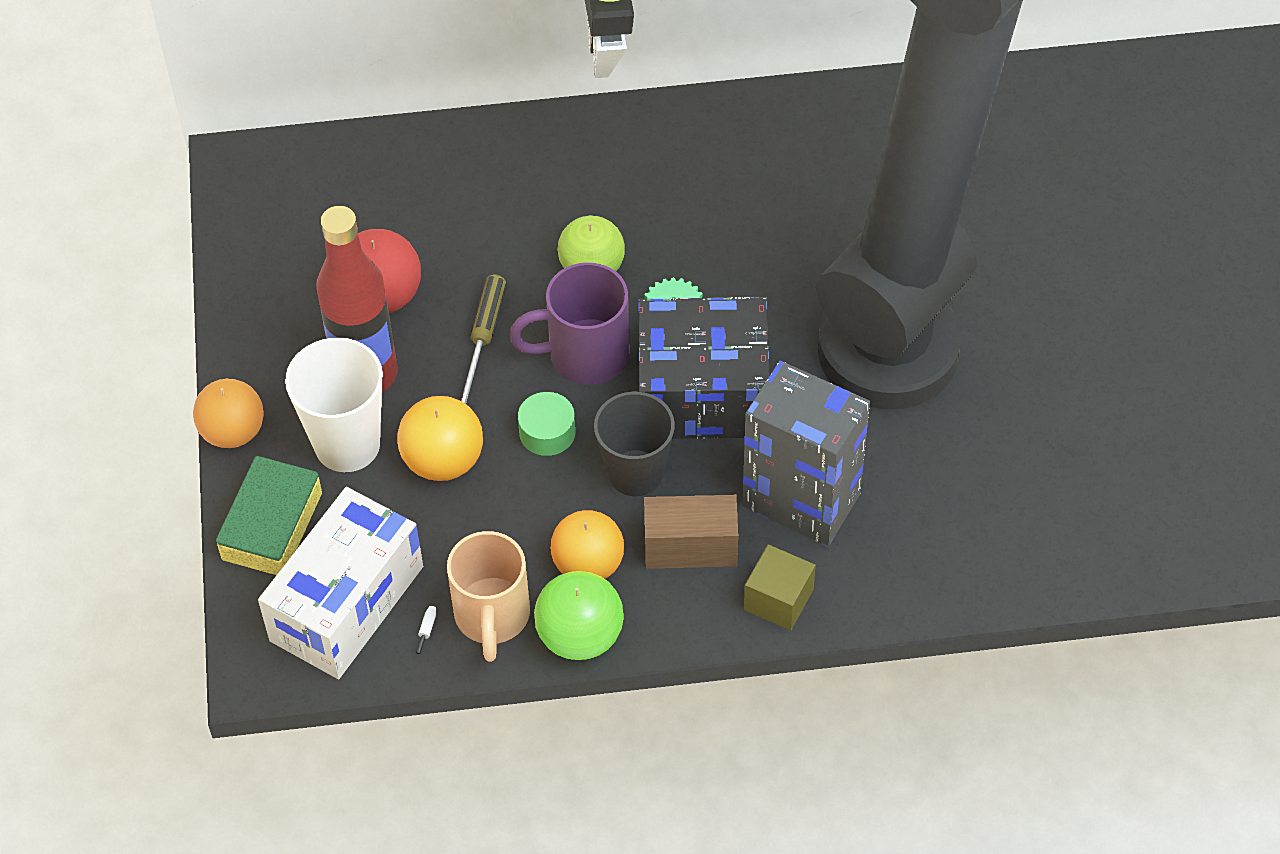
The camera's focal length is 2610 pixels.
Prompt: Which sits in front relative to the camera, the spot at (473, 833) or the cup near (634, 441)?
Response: The cup near (634, 441), it seems.

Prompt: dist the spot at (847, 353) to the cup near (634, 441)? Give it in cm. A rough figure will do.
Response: Roughly 21 centimeters.

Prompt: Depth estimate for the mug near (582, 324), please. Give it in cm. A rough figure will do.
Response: The depth is 247 centimeters.

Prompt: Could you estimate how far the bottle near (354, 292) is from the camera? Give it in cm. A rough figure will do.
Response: 231 centimeters.

